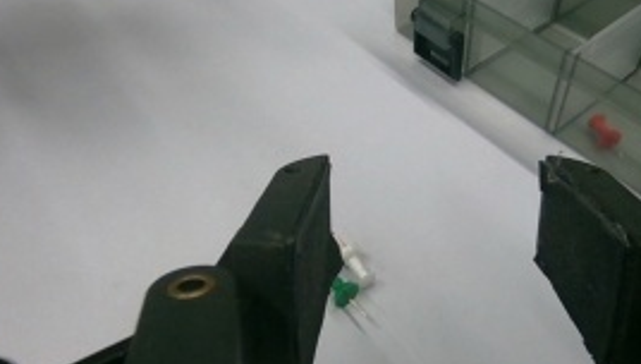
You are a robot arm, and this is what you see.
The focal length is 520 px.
### Work out how far the surface at x=89, y=209 is from the camera's viewpoint.
1. 0.204 metres
2. 0.306 metres
1. 0.204 metres

### How far are the surface at x=450, y=319 and the surface at x=460, y=329 from each other?
0.004 metres.

### closest to cam between the surface at x=101, y=56 and the surface at x=161, y=245?
1. the surface at x=161, y=245
2. the surface at x=101, y=56
1. the surface at x=161, y=245

### What's the camera depth reading for the surface at x=520, y=20?
1. 0.419 metres
2. 0.223 metres
3. 0.063 metres
4. 0.119 metres
2. 0.223 metres

### Which is closer: the surface at x=450, y=319, the surface at x=101, y=178?
1. the surface at x=101, y=178
2. the surface at x=450, y=319
2. the surface at x=450, y=319

